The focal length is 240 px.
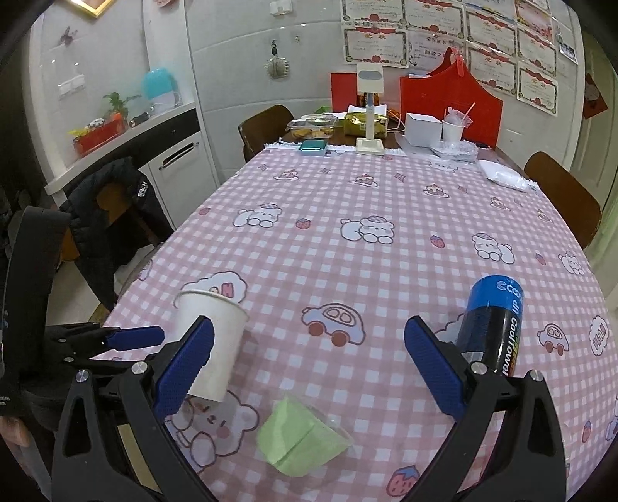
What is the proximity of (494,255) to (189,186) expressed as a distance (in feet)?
4.51

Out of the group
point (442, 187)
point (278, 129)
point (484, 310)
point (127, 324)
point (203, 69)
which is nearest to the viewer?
point (484, 310)

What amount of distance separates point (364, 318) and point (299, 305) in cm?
7.1

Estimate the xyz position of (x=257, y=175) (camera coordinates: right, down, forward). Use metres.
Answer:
(-0.111, -0.168, 0.497)

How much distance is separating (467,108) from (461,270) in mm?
745

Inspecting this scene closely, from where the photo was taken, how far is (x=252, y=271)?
0.962ft

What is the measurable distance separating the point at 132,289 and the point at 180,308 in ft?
0.57

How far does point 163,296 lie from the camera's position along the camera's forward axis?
0.27 m

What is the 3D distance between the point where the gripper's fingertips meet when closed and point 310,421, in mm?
68

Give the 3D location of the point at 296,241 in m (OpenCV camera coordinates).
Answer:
(-0.017, -0.015, 0.329)

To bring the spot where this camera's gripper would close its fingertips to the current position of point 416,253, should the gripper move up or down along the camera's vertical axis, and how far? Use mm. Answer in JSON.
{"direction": "up", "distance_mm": 34}

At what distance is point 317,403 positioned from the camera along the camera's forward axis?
6.91 inches

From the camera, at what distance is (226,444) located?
146mm

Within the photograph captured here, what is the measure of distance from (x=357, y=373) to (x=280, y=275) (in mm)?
145

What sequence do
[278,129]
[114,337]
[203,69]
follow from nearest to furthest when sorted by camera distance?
[114,337], [278,129], [203,69]

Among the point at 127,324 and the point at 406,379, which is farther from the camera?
the point at 127,324

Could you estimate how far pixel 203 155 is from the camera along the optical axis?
1250 mm

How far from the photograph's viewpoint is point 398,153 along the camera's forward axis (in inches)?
21.42

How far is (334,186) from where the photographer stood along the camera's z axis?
0.43 metres

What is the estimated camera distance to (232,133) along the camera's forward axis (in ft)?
3.88

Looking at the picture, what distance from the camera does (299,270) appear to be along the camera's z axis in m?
0.29

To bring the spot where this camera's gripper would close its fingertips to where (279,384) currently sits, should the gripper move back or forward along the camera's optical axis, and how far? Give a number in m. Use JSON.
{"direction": "forward", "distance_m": 0.061}

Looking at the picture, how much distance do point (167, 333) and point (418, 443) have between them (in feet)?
0.91

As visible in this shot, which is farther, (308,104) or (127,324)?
(308,104)

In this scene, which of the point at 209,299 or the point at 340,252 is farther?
the point at 340,252

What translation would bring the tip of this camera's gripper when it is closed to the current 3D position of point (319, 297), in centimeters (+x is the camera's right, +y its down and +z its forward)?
(1.1, 1.4, 12.9)

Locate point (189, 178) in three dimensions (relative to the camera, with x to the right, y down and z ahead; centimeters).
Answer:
(-66.8, -41.3, 118.8)
